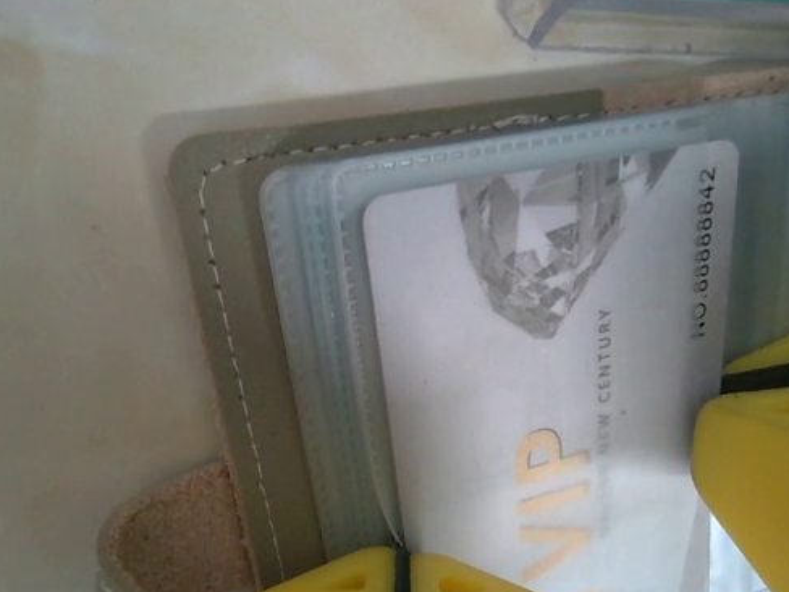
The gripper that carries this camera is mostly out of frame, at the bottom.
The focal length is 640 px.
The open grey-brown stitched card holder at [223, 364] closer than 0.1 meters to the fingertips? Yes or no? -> yes
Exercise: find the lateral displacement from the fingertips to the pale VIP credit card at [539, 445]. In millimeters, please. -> 19 millimeters to the right, more or less.
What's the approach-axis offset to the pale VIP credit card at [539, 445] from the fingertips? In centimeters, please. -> 0.7 centimeters more.
